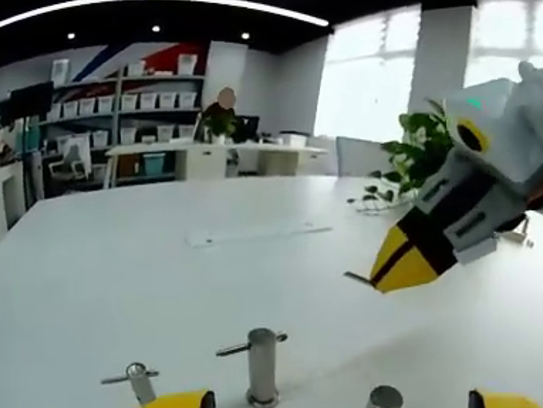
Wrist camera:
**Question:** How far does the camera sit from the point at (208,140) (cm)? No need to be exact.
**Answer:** About 341 cm.

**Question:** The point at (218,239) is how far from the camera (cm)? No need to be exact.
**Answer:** About 53 cm.

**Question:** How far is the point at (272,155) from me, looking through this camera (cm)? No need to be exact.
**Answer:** About 389 cm.

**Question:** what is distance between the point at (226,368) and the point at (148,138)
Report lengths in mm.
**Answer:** About 5030 mm.

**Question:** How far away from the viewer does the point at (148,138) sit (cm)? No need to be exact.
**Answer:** About 466 cm.

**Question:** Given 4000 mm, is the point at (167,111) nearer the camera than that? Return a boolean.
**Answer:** False

